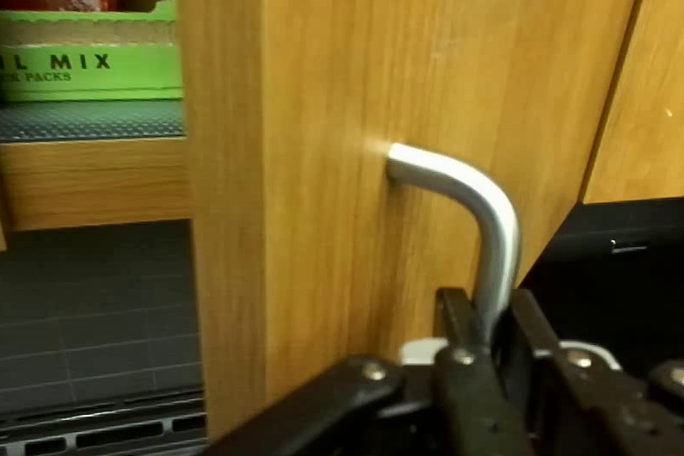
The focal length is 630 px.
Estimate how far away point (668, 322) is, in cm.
76.1
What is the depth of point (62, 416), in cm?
78.5
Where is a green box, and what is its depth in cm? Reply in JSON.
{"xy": [48, 56], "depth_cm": 39.0}
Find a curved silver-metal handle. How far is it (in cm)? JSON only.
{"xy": [422, 168], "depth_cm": 14.1}
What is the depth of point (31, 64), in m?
0.388
